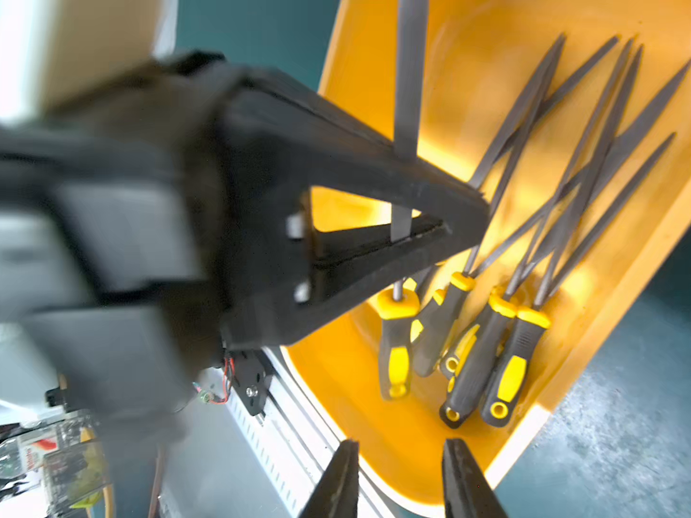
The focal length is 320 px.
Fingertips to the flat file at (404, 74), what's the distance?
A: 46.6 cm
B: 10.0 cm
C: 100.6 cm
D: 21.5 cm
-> B: 10.0 cm
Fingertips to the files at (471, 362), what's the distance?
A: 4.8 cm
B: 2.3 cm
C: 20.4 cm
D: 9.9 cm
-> D: 9.9 cm
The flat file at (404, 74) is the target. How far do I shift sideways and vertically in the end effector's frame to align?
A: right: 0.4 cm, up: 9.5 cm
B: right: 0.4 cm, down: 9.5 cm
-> A: right: 0.4 cm, up: 9.5 cm
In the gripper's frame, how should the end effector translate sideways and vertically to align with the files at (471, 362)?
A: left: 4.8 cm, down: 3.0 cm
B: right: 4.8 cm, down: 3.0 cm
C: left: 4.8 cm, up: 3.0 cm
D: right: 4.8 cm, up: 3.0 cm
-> B: right: 4.8 cm, down: 3.0 cm
